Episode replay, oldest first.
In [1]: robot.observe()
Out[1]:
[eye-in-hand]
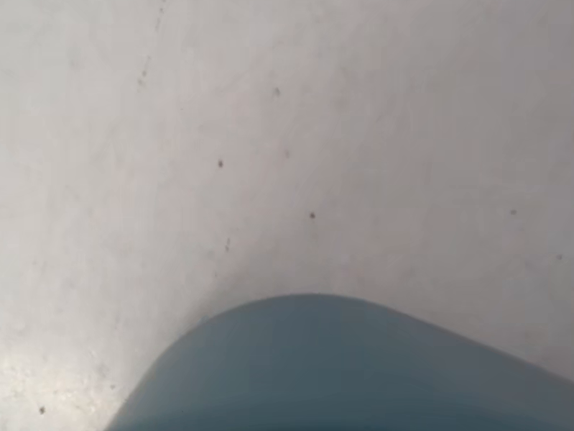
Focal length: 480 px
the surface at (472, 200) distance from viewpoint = 9.5 centimetres.
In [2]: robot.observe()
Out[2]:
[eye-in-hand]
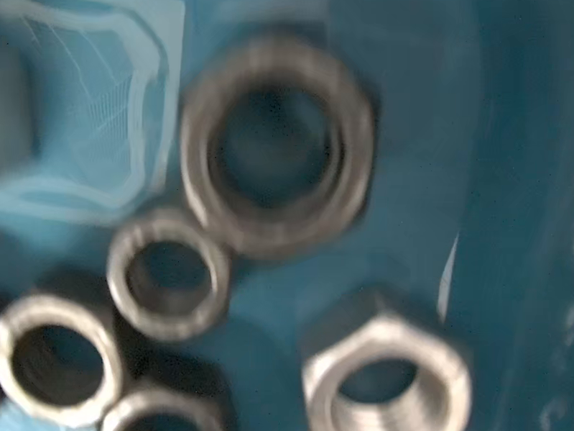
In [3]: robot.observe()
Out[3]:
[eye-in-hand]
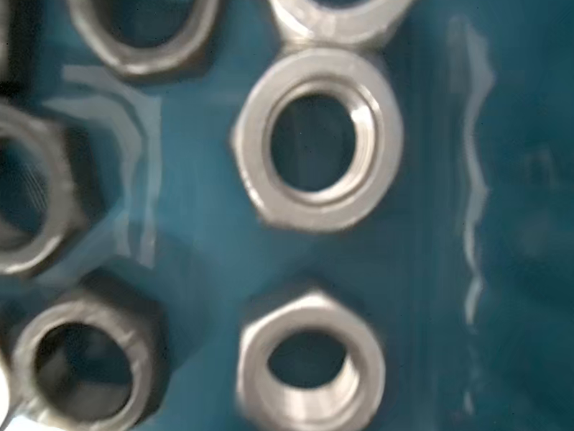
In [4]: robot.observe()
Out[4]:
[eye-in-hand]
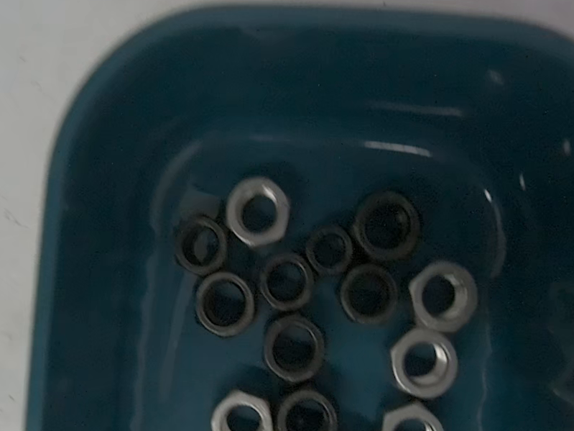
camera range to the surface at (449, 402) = 18.4 centimetres.
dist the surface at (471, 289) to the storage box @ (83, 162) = 13.7 centimetres.
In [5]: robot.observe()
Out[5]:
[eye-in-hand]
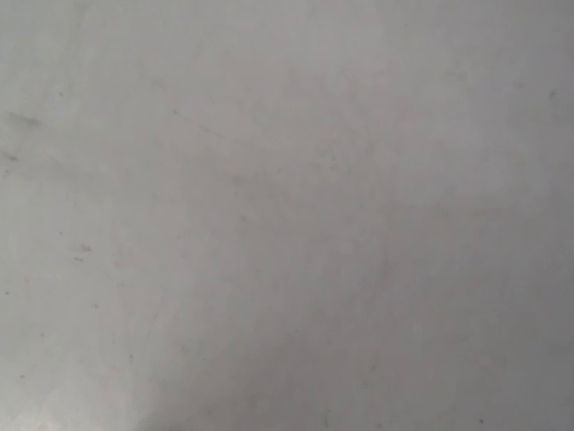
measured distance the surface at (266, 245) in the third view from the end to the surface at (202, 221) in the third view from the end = 1.2 centimetres.
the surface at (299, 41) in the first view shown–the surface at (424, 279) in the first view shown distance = 4.7 centimetres.
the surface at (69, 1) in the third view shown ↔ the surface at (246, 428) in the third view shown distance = 7.1 centimetres.
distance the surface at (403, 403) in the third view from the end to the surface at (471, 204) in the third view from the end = 3.5 centimetres.
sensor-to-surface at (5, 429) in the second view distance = 8.1 centimetres.
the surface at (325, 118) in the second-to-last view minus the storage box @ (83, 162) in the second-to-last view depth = 4.6 centimetres.
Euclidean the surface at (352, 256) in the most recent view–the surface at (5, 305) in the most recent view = 7.4 centimetres.
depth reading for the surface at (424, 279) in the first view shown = 9.7 centimetres.
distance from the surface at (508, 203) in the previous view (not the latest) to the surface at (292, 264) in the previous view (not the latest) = 8.1 centimetres.
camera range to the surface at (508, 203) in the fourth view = 18.8 centimetres.
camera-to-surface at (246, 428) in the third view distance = 8.7 centimetres.
